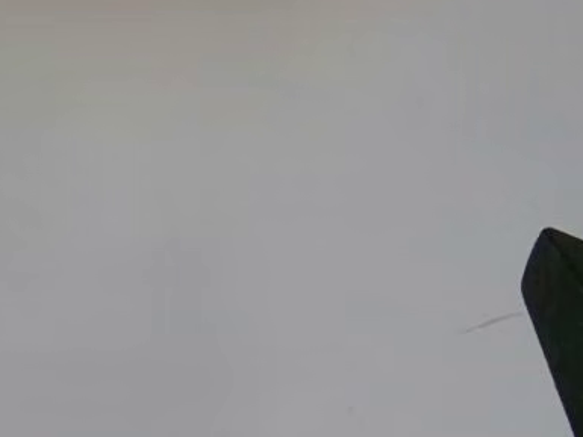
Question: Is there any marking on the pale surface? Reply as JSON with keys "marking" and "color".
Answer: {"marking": "a thin, slightly slanted streak", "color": "grey"}

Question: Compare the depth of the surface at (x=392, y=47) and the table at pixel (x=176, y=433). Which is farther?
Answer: The surface at (x=392, y=47)

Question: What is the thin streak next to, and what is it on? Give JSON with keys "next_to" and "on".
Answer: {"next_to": "the black gripper finger", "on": "the pale grey surface"}

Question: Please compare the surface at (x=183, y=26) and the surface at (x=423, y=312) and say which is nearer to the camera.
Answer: The surface at (x=423, y=312)

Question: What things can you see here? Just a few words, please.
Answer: A pale grey surface and part of a black gripper finger.

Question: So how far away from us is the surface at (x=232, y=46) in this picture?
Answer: 15.5 inches

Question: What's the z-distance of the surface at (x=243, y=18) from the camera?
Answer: 16.2 inches

